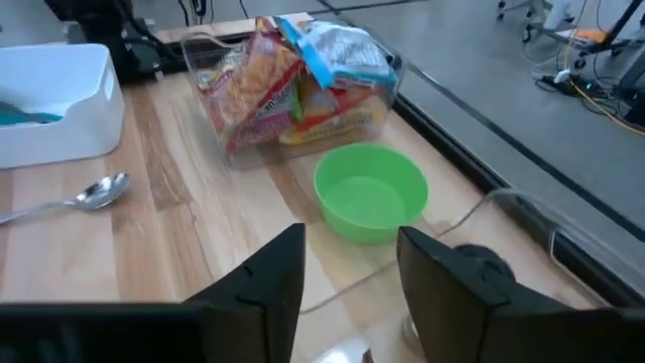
Question: Find the distance between the teal utensil at (25, 114) and the camera.
[A] 40.9 cm [B] 22.3 cm [C] 12.2 cm
Answer: A

Question: For this image, determine the depth of the spot at (581, 42).
[A] 167.3 cm [B] 698.2 cm [C] 433.6 cm [D] 269.3 cm
Answer: D

Question: Please compare the spot at (115, 156) and the silver spoon at (101, 194) and say which is nearer to the camera.
[A] the silver spoon at (101, 194) [B] the spot at (115, 156)
Answer: A

Question: In this picture, how far from the camera is the spot at (177, 148)?
[A] 42.0 cm [B] 25.2 cm
Answer: A

Question: What is the Euclidean distance between the spot at (458, 35) and the teal utensil at (25, 114)?
[A] 86.2 cm [B] 334.6 cm [C] 659.1 cm [D] 169.9 cm
Answer: B

Question: Which one is less deep in the scene, the spot at (271, 51) or the spot at (458, 35)?
[A] the spot at (271, 51) [B] the spot at (458, 35)
Answer: A

